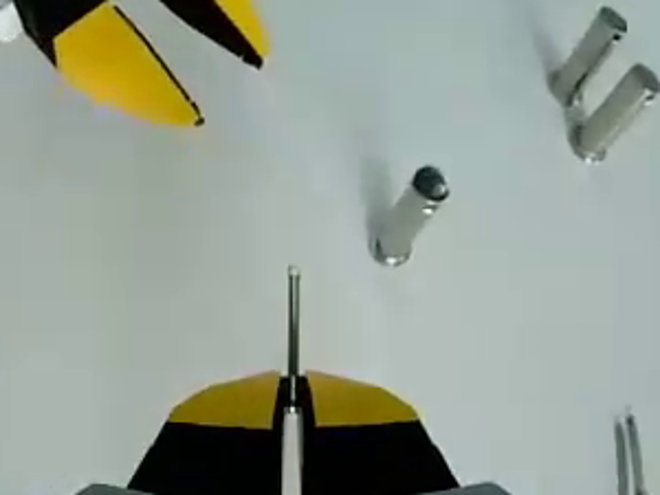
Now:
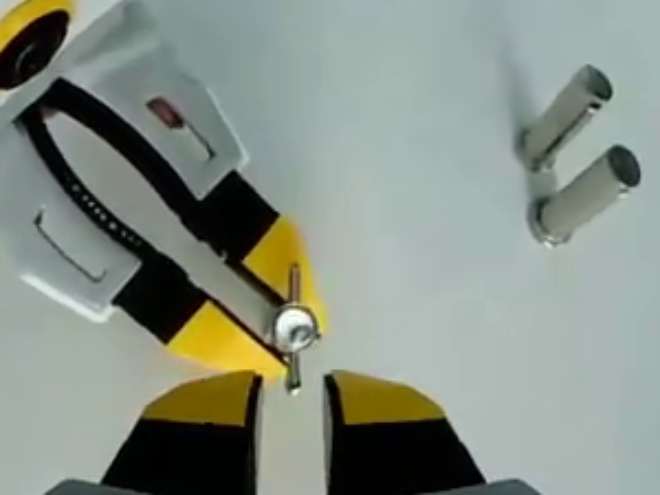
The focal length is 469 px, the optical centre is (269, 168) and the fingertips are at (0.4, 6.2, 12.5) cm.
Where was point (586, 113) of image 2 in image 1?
[608, 46]
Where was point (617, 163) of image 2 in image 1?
[640, 75]
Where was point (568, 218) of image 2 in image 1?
[602, 136]
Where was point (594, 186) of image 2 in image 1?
[621, 102]
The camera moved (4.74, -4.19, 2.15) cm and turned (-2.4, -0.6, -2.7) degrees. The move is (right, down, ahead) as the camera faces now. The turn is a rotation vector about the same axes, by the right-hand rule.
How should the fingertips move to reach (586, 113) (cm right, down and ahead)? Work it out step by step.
Same point in image 1: (608, 46)
Lens distortion: too large to triangulate
Depth by eye ≈ 17.1 cm
Right of the camera ≈ 14.0 cm
Down from the camera ≈ -2.4 cm
From the fingertips = (right, down, depth) - fingertips = (14.0, -2.4, 17.1) - (0.4, 6.2, 12.5) = (13.6, -8.6, 4.6) cm
Between the fingers? no
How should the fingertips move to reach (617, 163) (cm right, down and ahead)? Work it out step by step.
Same point in image 1: (640, 75)
Lens distortion: too large to triangulate
Depth by eye ≈ 14.8 cm
Right of the camera ≈ 13.8 cm
Down from the camera ≈ -0.2 cm
From the fingertips = (right, down, depth) - fingertips = (13.8, -0.2, 14.8) - (0.4, 6.2, 12.5) = (13.4, -6.4, 2.3) cm
Between the fingers? no
